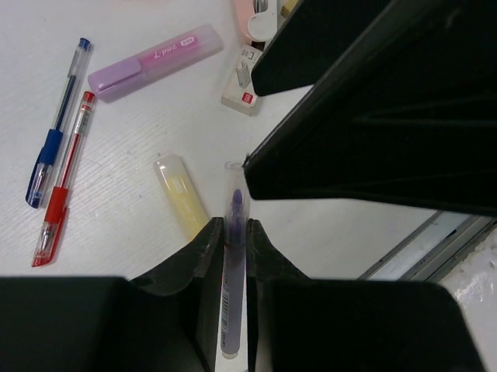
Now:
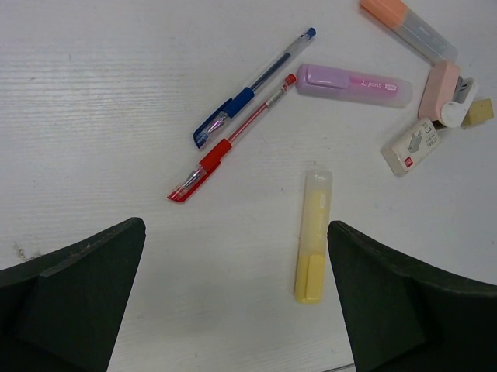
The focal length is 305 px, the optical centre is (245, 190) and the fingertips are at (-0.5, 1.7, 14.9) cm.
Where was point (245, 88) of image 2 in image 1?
[49, 131]
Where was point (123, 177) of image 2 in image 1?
out of view
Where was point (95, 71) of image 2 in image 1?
out of view
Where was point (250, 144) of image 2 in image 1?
[87, 175]
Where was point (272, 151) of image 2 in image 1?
[112, 168]
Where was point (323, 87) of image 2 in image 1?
[120, 84]
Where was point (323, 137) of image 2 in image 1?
[154, 126]
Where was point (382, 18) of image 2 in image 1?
out of view
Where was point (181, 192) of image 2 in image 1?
[43, 254]
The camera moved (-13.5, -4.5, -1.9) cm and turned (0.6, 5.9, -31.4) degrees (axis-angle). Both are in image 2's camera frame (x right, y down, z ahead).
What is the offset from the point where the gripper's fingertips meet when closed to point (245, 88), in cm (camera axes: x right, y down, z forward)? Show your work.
In image 1: (49, 131)
Lens distortion: small
Without the rotation = (49, 131) rotated by (-0.6, -5.9, 31.4) degrees = (68, 22)
Shift in x = 68 - 245 = -177 px
Pixels from centre = 68 - 245 = -177 px
Depth = (focal length * move right - pixels from centre * move ahead) / shift = (305 * (-13.5) - (-177) * (-1.9)) / (-177) = (-4117.5 - 336.3) / (-177) = -4453.8 / (-177) = 25.2 cm
Right of the camera = (x - centre x) * depth / focal length = (245 - 245) * 25.2 / 305 = 0.0 cm
Down from the camera = (y - centre y) * depth / focal length = (88 - 190) * 25.2 / 305 = -8.4 cm
Offset = (right, down, depth) - fingertips = (0.0, -8.4, 25.2) - (-0.5, 1.7, 14.9) = (0.5, -10.1, 10.3) cm
Between the fingers? no
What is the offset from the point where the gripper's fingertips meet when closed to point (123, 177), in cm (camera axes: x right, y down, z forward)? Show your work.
In image 1: out of view, so can't triangulate
Depth: about 23.1 cm
Right of the camera = (x - centre x) * depth / focal length = (123 - 245) * 23.1 / 305 = -9.2 cm
Down from the camera = (y - centre y) * depth / focal length = (177 - 190) * 23.1 / 305 = -1.0 cm
Offset = (right, down, depth) - fingertips = (-9.2, -1.0, 23.1) - (-0.5, 1.7, 14.9) = (-8.7, -2.7, 8.2) cm
Between the fingers? no
